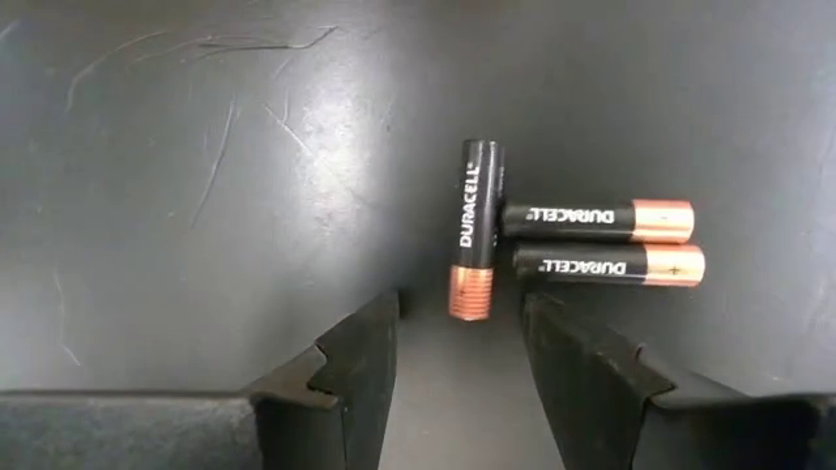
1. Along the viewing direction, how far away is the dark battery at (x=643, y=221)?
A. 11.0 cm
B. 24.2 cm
A
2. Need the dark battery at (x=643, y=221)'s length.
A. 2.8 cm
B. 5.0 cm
B
